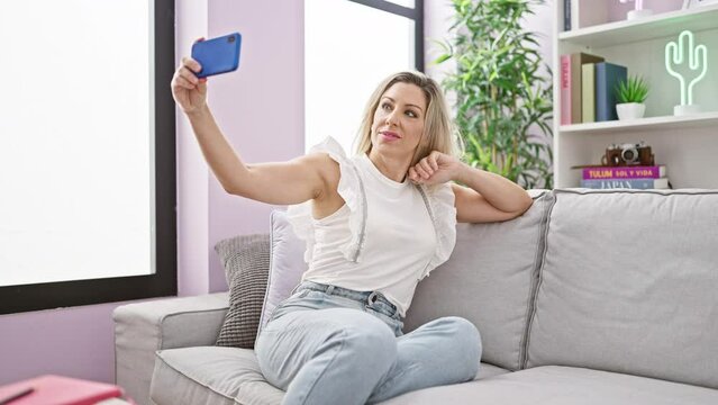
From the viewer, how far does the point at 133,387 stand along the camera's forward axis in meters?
2.00

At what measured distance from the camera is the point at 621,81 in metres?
2.88

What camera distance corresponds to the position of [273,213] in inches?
82.4

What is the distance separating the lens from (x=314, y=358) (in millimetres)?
1312

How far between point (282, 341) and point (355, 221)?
0.34 m

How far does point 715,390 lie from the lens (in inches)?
55.4

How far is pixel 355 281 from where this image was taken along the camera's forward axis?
1652mm

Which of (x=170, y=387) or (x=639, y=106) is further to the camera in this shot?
(x=639, y=106)

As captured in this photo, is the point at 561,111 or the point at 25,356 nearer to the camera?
the point at 25,356

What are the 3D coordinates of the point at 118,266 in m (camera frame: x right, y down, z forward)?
(-0.86, 0.23, 2.49)

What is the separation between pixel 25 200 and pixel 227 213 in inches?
26.6

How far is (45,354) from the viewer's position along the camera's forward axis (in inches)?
85.4

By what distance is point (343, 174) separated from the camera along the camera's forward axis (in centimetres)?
167

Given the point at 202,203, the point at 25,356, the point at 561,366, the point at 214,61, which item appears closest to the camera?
the point at 214,61

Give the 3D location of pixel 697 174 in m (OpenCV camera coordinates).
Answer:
(1.37, -0.11, 2.81)

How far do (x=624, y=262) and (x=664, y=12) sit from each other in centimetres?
162

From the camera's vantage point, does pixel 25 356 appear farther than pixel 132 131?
No

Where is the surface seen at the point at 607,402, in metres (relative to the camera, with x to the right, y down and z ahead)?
(0.46, 0.37, 1.29)

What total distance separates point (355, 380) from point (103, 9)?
1790 millimetres

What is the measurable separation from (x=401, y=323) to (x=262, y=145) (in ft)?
3.91

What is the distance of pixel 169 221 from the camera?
102 inches

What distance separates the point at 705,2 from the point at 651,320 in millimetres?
1638

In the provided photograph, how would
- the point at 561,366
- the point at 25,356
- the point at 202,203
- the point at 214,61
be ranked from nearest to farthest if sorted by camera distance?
the point at 214,61, the point at 561,366, the point at 25,356, the point at 202,203
